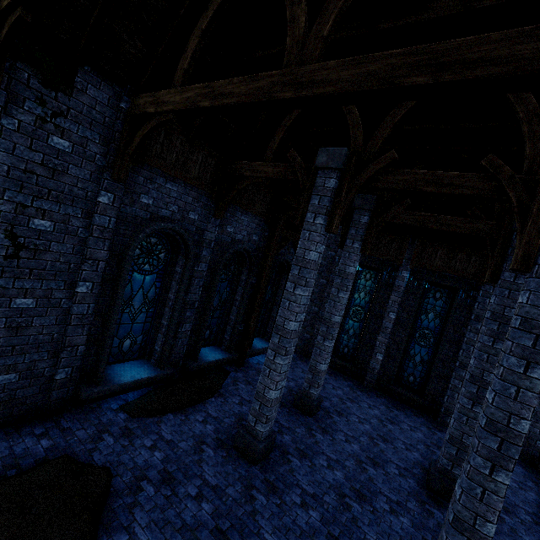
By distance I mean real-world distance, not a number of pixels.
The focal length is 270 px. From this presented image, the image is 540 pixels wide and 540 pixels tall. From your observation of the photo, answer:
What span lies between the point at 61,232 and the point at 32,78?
99.6 inches

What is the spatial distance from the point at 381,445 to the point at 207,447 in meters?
5.40

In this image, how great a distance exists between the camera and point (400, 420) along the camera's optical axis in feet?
33.3

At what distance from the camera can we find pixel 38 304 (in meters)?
5.21

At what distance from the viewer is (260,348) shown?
1187cm

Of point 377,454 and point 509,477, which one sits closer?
point 509,477

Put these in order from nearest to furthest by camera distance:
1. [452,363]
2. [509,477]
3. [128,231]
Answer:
[509,477] → [128,231] → [452,363]

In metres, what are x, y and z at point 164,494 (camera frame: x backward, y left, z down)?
(-4.86, 1.89, 4.05)

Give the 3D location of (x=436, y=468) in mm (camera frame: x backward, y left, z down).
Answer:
(-6949, -4289, 5114)

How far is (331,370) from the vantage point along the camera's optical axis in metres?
13.2

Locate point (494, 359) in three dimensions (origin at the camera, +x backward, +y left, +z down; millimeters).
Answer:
(-6488, -5404, 2139)

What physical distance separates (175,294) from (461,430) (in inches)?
322

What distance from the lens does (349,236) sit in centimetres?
863

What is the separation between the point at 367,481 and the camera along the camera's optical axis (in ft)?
21.6

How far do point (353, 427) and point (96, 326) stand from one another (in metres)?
8.16

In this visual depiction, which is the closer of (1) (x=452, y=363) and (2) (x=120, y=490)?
(2) (x=120, y=490)

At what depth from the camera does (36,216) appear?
15.9ft

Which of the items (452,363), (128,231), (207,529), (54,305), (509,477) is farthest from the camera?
(452,363)

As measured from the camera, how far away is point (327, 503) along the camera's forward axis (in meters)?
5.64

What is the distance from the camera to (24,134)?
446 centimetres

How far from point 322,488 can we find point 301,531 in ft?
4.09

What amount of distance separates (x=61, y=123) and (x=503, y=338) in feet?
33.9

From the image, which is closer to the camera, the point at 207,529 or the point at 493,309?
the point at 207,529
